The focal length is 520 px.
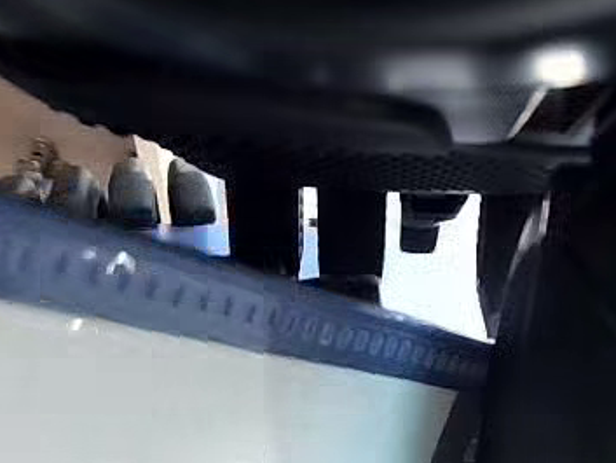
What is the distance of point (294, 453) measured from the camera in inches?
2.82

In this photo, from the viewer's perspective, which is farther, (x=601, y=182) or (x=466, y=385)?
(x=466, y=385)

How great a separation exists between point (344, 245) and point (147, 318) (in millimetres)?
54

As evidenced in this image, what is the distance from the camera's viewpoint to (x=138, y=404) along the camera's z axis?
63 millimetres

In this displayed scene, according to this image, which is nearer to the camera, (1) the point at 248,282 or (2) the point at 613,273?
(2) the point at 613,273

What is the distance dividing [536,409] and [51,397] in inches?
2.10

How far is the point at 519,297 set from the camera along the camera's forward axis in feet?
0.191

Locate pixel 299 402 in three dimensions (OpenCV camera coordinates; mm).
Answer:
(-1, 24, 71)

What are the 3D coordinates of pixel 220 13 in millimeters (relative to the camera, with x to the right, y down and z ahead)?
(-7, -19, 51)

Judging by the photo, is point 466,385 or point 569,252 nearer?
point 569,252

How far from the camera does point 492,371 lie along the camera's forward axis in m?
0.066

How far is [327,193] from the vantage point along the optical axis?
0.350 feet

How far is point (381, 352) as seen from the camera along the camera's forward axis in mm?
73

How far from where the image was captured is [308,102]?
5.5 centimetres

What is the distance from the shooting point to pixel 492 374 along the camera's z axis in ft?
0.215

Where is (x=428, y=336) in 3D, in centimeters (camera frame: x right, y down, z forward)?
(1.8, 1.5, 7.4)

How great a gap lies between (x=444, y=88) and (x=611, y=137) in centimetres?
1.8

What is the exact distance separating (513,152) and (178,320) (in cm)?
4.5

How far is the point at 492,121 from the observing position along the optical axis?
5.5 centimetres
